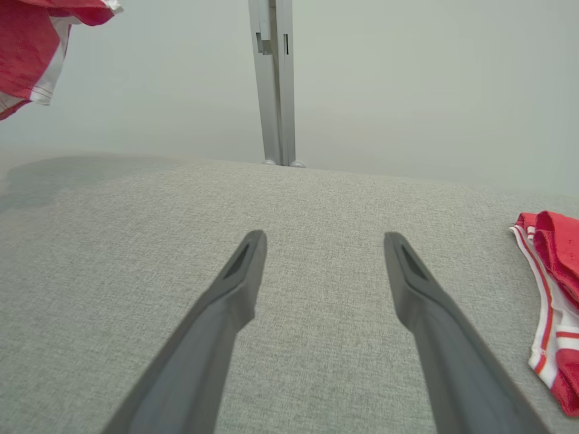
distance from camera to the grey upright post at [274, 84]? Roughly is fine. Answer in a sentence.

The estimated depth of the grey upright post at [274, 84] from the camera is 0.63 meters.

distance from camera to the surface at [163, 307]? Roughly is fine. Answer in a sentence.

The estimated depth of the surface at [163, 307] from the camera is 0.21 meters.

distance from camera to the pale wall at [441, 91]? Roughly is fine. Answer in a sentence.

The estimated depth of the pale wall at [441, 91] from the camera is 0.56 meters.

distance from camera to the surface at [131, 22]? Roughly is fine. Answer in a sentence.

The estimated depth of the surface at [131, 22] from the camera is 0.62 meters.

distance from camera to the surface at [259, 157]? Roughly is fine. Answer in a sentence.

The estimated depth of the surface at [259, 157] from the camera is 0.73 meters.

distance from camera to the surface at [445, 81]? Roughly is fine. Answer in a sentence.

The estimated depth of the surface at [445, 81] from the camera is 0.55 meters.

